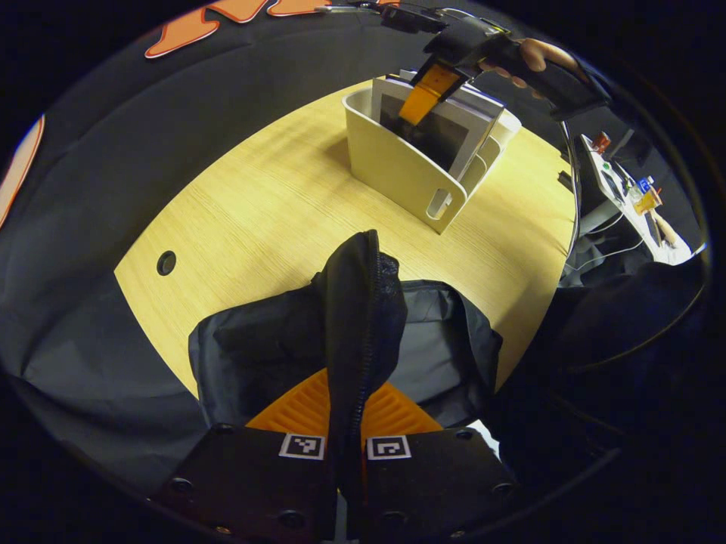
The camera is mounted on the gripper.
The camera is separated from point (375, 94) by 10in.
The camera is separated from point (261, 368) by 11in.
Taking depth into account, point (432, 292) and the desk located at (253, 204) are 14in apart.
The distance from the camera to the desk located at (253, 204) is 16in.
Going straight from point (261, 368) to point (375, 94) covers 18in.
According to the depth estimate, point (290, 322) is 12in from the camera.
